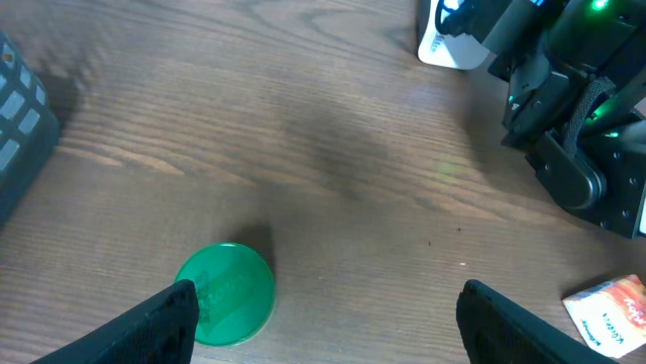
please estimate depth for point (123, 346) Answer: around 6.5 centimetres
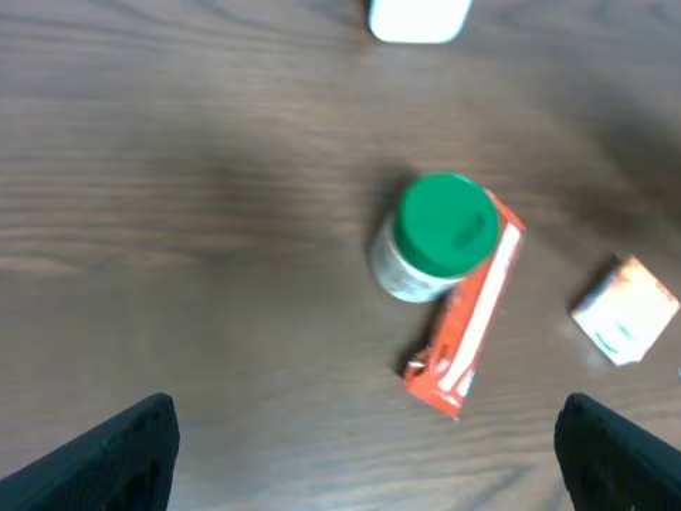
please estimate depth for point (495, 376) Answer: around 34.0 centimetres
